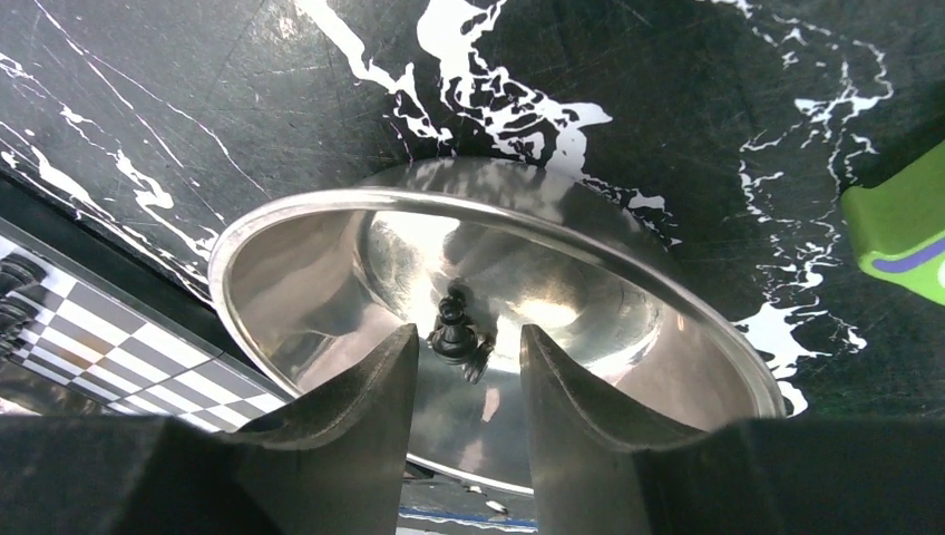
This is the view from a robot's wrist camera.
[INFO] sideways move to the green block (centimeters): 7.6 right
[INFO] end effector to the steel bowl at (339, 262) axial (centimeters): 1.8
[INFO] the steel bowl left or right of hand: left
